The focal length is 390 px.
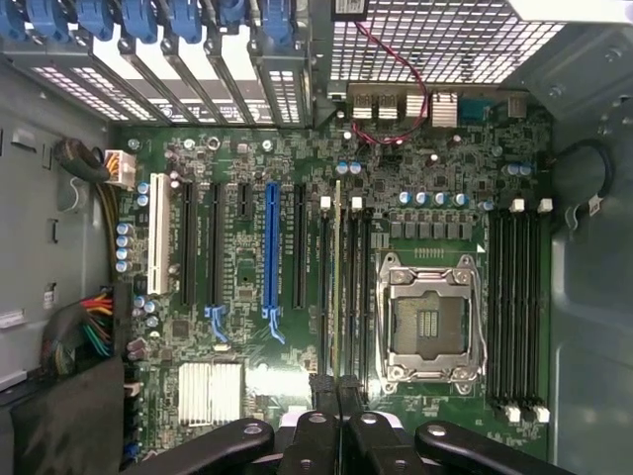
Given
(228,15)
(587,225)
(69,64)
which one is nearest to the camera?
(228,15)

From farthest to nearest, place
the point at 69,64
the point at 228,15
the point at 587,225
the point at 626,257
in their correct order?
the point at 587,225 > the point at 626,257 > the point at 69,64 > the point at 228,15

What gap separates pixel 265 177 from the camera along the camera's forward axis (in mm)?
291

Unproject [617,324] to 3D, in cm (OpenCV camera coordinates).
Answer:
(17.9, 4.9, 22.8)

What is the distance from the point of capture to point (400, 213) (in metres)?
0.290

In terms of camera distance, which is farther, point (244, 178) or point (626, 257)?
point (244, 178)

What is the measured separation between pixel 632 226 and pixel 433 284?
0.121 meters

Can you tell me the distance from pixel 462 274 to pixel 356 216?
0.291 ft

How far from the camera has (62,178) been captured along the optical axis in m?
0.238

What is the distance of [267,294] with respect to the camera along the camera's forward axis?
11.09 inches

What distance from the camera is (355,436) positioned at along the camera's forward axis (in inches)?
3.64

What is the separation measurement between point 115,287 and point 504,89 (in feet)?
0.976

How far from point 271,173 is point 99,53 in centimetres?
13.4

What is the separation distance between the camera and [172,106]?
25.2cm

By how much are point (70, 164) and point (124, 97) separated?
2.04 inches

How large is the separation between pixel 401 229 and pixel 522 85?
12.3 centimetres

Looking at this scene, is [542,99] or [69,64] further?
[542,99]

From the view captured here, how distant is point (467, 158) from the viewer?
11.44 inches

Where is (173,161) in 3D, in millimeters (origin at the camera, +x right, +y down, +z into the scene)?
(-106, -60, 291)

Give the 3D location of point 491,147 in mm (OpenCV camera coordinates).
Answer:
(132, -71, 291)

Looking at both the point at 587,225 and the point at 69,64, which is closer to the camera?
the point at 69,64

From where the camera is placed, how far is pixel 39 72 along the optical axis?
20.1cm

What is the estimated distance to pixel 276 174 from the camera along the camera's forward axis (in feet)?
0.955
